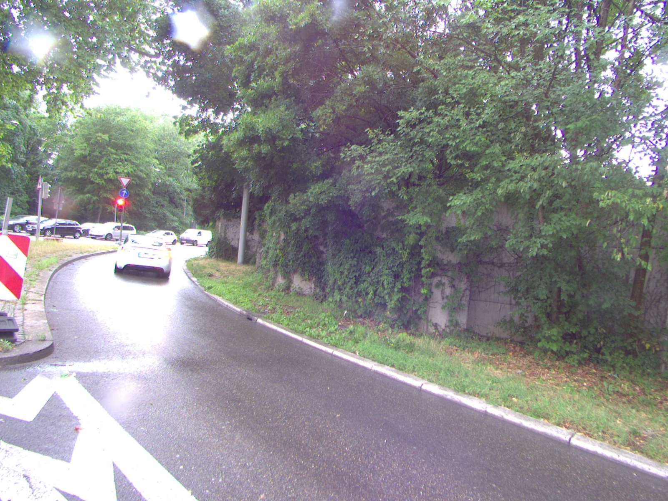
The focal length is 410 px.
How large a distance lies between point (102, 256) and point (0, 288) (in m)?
19.0

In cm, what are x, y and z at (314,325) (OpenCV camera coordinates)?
(-42, 161, 916)

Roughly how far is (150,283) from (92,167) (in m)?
52.7

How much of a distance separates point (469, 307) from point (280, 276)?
7.19 m

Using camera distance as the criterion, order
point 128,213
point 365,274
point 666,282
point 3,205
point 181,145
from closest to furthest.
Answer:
point 666,282 < point 365,274 < point 3,205 < point 128,213 < point 181,145

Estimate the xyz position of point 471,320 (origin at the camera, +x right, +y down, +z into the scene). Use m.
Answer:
(3.42, 1.67, 9.98)

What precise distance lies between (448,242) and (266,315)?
475 cm

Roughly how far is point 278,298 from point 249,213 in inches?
544

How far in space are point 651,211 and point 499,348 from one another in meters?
4.24

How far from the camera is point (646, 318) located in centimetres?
757

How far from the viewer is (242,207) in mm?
24978

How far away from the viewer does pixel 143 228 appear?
6503 cm

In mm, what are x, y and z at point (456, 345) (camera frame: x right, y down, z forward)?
(2495, 1862, 8191)

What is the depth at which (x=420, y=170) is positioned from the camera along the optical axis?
266 inches

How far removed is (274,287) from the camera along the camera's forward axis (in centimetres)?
1471

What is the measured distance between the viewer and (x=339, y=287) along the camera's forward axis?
1065cm

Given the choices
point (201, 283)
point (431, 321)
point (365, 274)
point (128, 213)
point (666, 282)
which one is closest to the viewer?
point (666, 282)

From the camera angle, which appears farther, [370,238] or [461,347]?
[370,238]

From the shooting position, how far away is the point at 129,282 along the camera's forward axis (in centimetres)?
1471

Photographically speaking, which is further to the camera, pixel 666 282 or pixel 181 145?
pixel 181 145

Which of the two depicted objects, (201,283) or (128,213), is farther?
(128,213)

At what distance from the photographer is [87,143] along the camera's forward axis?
178 ft

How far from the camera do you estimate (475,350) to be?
25.7ft
